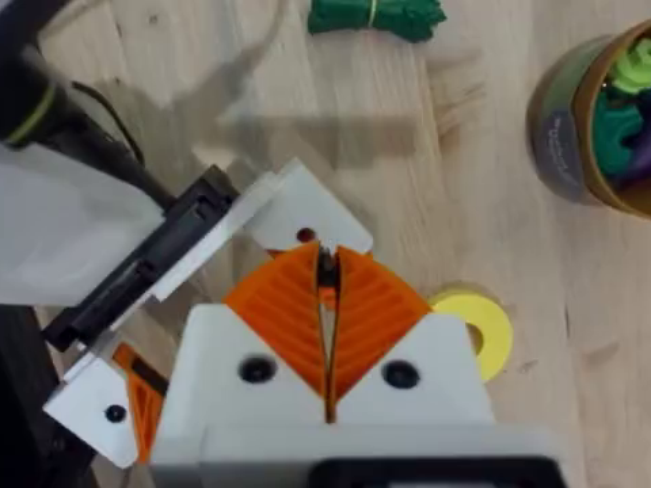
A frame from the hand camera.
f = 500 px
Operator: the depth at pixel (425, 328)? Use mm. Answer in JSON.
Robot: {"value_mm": 155}
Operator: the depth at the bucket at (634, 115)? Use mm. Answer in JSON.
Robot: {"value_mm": 368}
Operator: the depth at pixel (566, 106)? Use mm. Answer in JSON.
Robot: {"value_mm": 345}
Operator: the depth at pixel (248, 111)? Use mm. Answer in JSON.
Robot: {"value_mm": 390}
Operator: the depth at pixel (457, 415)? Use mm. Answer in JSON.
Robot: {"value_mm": 118}
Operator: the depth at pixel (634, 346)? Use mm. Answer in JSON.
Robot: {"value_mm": 470}
